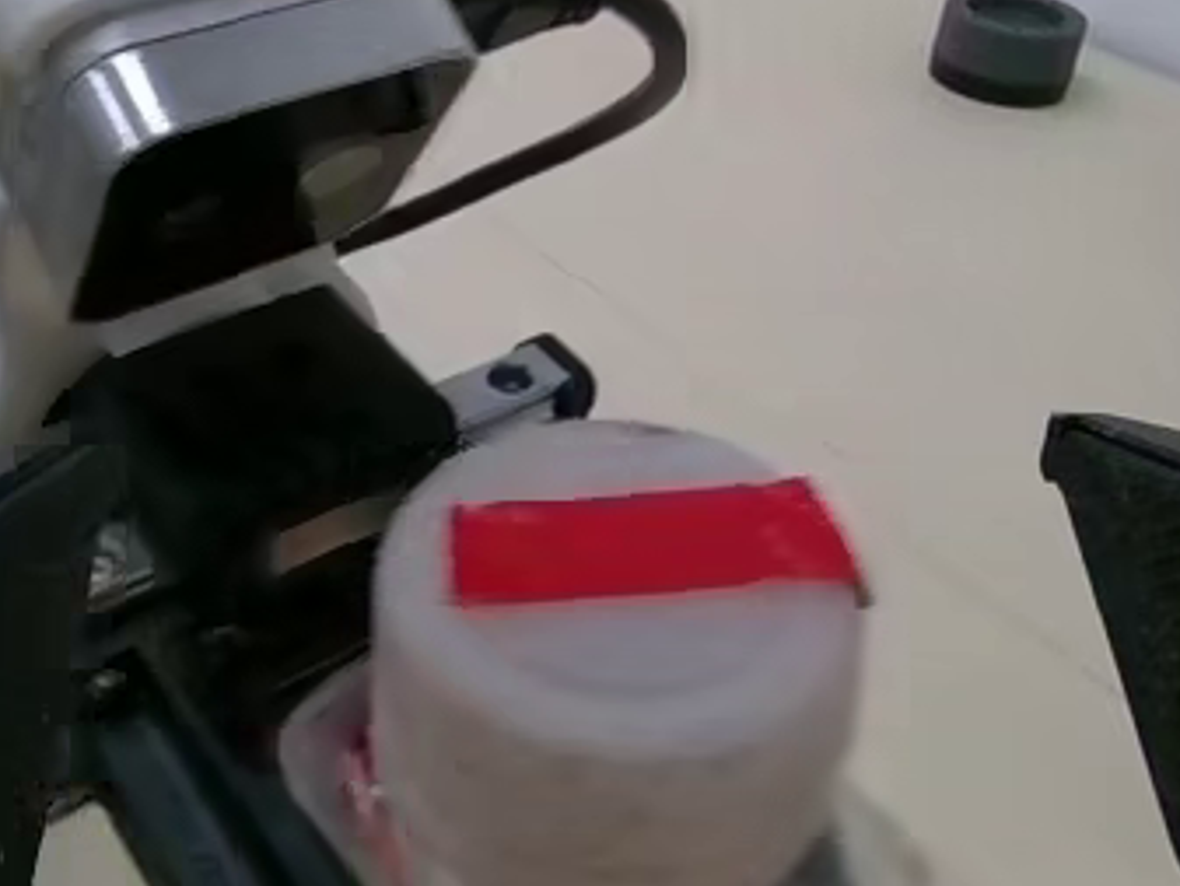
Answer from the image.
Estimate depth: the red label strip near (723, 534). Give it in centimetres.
10.9 centimetres
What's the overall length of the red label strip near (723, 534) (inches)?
1.2 inches
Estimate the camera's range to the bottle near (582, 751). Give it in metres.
0.098 metres
